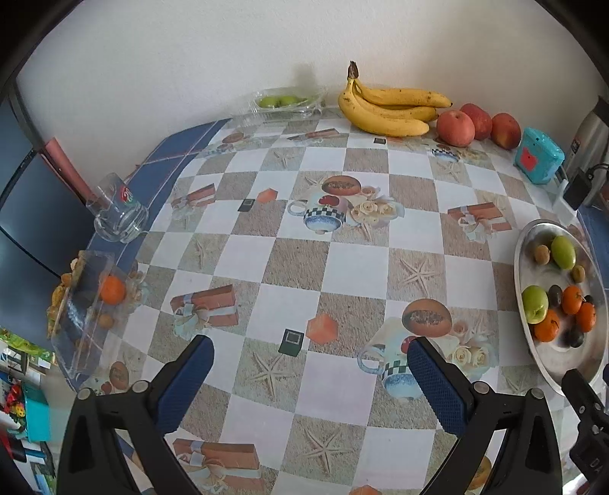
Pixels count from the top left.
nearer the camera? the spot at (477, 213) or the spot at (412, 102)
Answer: the spot at (477, 213)
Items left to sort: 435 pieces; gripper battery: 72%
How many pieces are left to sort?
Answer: There are 435 pieces left to sort.
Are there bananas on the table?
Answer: Yes, there are.
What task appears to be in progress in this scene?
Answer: A gripper appears to be positioned over a table to pick up or sort fruit and other items, although it is not holding anything yet.
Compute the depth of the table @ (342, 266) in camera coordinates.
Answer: ~24.4 cm
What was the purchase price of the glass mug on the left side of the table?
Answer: The photo does not show what the glass mug cost, so its price cannot be determined.
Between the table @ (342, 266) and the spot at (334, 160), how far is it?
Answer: ~18.0 cm
